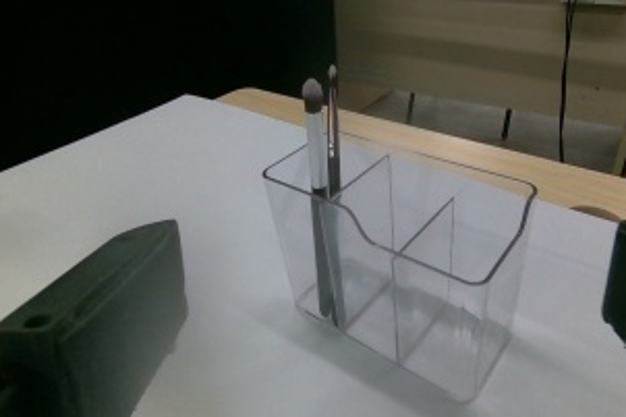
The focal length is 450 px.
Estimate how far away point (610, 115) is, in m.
1.30
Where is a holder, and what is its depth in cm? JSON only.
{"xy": [407, 279], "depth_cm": 20.4}
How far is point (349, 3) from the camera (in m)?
1.61
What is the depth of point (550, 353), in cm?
24.7
